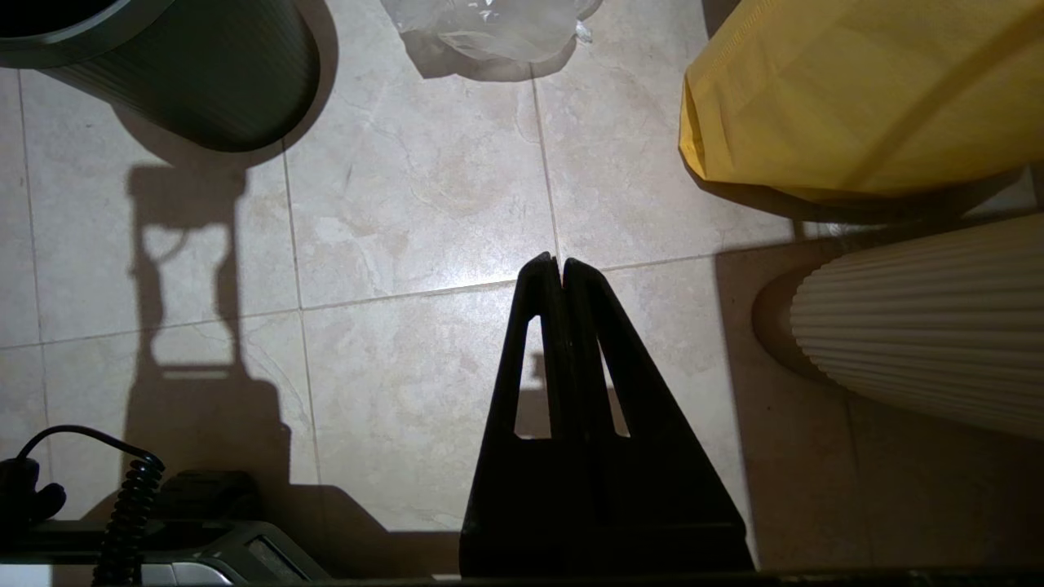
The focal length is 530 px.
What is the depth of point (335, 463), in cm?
60.1
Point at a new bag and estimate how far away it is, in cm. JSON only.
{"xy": [489, 33], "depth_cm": 61.5}
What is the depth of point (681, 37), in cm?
63.2
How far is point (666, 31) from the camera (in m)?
0.632
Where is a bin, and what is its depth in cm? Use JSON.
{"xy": [212, 72], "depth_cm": 46.3}
